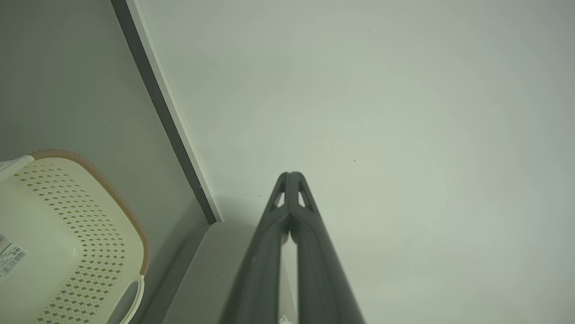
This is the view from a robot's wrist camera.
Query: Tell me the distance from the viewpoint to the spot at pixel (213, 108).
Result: 617 mm
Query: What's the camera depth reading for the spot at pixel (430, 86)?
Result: 547 mm
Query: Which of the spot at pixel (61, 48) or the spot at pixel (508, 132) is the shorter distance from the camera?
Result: The spot at pixel (61, 48)
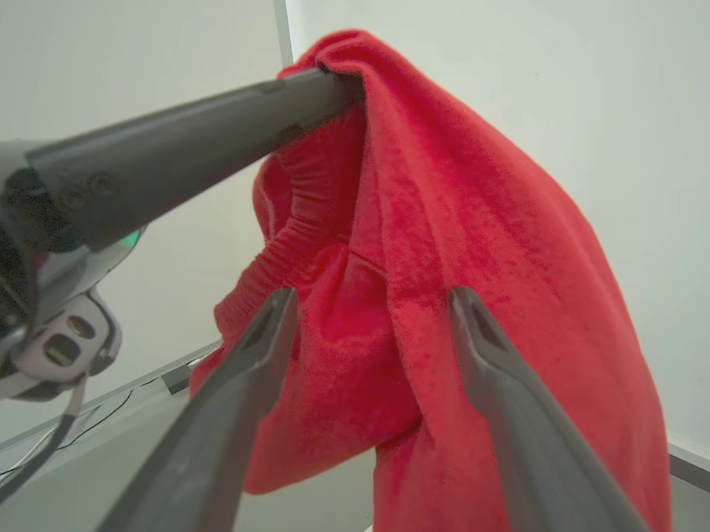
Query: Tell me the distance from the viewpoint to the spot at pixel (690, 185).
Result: 444 mm
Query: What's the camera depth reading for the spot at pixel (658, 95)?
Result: 445 mm
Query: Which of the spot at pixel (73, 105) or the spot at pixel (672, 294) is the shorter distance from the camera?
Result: The spot at pixel (672, 294)
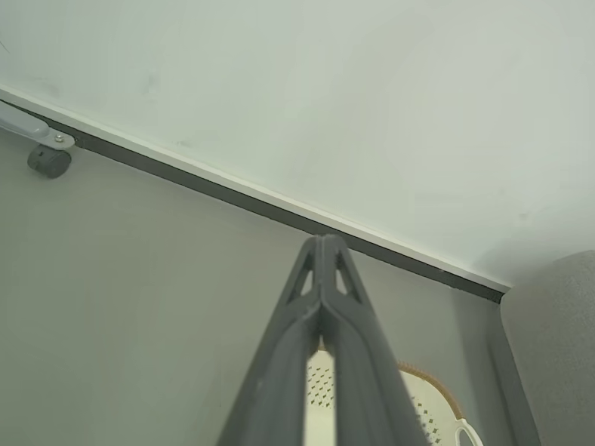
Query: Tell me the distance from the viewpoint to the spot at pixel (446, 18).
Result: 519 mm
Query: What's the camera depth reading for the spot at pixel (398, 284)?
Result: 804 mm
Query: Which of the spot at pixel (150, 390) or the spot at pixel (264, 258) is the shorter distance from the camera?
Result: The spot at pixel (150, 390)
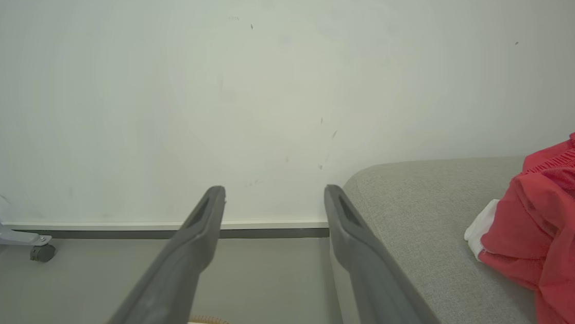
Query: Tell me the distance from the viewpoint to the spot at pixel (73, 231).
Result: 819 mm
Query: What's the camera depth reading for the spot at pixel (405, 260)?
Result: 302 mm
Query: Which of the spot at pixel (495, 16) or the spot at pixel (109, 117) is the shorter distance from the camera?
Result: The spot at pixel (495, 16)
